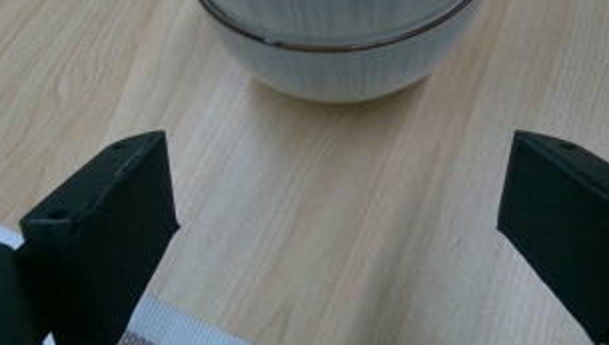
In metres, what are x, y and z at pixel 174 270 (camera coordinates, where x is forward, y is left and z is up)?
(0.178, 0.053, -0.040)

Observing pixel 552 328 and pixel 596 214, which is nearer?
pixel 596 214

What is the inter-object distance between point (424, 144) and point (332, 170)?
0.137 feet

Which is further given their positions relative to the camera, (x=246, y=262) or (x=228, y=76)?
(x=228, y=76)

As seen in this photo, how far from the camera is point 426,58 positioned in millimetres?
154

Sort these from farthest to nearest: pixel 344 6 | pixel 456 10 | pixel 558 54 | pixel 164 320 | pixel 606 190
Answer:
1. pixel 558 54
2. pixel 164 320
3. pixel 456 10
4. pixel 344 6
5. pixel 606 190

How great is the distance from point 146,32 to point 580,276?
0.233 metres

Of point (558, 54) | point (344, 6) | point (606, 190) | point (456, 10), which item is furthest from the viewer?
point (558, 54)

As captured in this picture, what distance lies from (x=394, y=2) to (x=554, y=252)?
0.079 meters

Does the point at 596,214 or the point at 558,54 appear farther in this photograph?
the point at 558,54

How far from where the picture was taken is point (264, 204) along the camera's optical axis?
0.610 feet

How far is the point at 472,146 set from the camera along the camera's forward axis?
18.5 cm

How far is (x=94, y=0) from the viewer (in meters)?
0.255

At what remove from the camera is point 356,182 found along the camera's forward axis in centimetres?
18.5

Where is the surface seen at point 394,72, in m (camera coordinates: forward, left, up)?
(0.153, -0.032, 0.035)

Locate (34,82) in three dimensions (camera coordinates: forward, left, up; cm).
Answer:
(23.3, 14.4, 4.8)

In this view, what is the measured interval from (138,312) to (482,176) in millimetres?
150

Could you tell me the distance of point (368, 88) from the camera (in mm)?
159

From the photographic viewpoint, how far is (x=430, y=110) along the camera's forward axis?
19.5cm

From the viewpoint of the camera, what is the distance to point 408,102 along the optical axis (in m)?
0.198

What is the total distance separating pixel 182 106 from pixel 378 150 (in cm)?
9.8

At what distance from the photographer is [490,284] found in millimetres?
160

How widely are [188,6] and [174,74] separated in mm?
47
